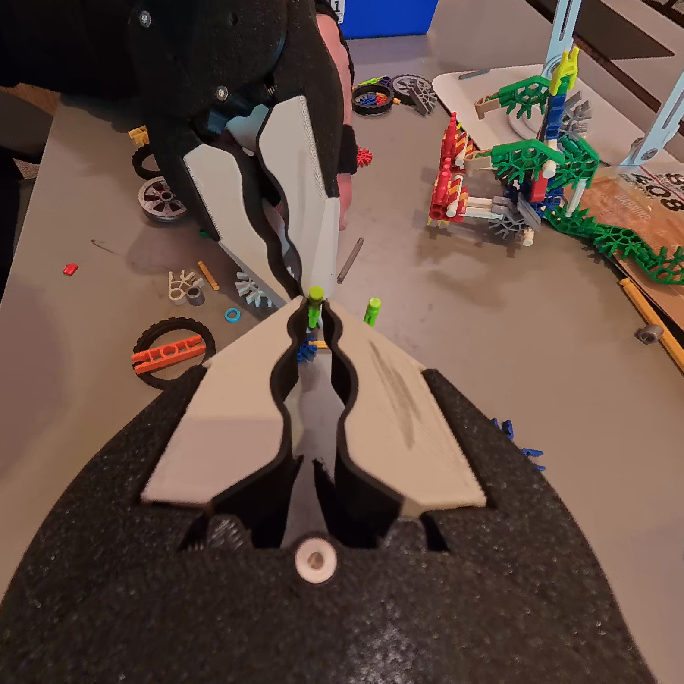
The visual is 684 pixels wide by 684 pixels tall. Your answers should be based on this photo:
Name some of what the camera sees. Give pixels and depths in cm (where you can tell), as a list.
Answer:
- upright lime-green rod (315, 305)
- blue connector (306, 350)
- grey bench (487, 363): 21.6 cm

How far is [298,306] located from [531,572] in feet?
0.313

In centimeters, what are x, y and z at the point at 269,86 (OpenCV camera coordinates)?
(-3.2, -11.0, 14.6)

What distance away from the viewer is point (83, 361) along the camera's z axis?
0.189m

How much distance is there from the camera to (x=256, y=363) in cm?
9.6

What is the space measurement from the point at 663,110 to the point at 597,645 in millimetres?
353

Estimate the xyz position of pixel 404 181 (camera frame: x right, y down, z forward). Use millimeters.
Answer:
(50, -134, 292)

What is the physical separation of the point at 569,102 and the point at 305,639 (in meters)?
0.266

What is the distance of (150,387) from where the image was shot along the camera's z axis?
7.33 inches

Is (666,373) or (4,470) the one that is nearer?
(4,470)

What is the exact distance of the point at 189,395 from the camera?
8.4 centimetres

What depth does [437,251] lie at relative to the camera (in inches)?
10.13

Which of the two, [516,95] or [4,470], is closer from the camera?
[4,470]

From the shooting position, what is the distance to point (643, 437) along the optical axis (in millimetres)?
203

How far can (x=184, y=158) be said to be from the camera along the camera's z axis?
6.19 inches

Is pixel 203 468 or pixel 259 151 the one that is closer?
pixel 203 468

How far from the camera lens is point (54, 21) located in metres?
0.238

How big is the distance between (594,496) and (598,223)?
0.191 meters
